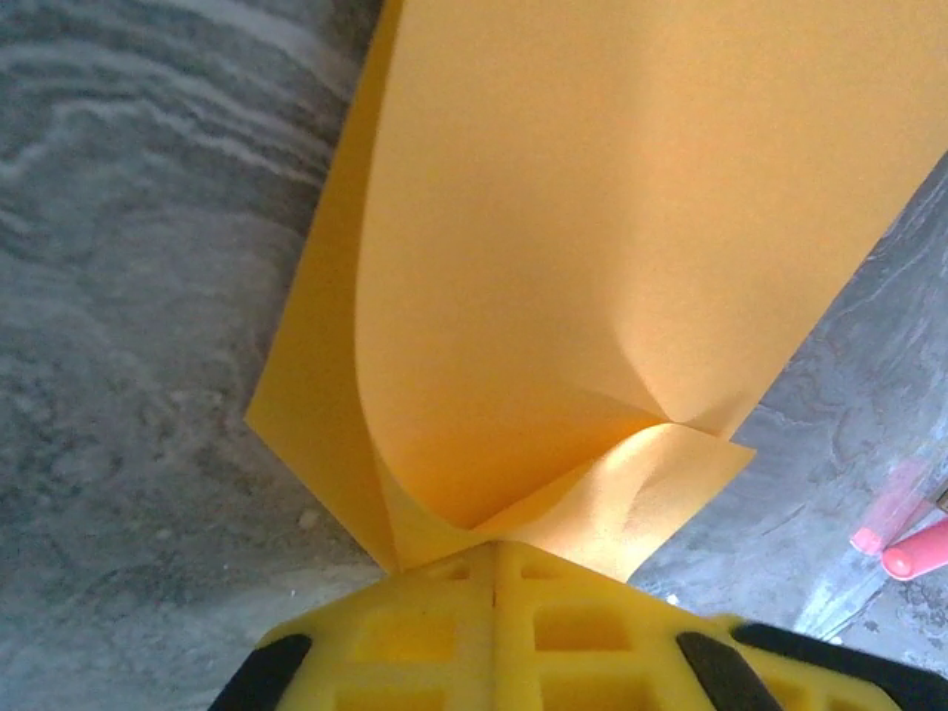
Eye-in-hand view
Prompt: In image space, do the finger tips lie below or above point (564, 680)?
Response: In the picture, the finger tips are above point (564, 680).

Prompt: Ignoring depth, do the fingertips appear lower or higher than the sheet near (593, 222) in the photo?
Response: In the photo, the fingertips appear lower than the sheet near (593, 222).

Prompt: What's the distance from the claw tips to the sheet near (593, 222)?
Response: Around 5.8 cm, I'd say.

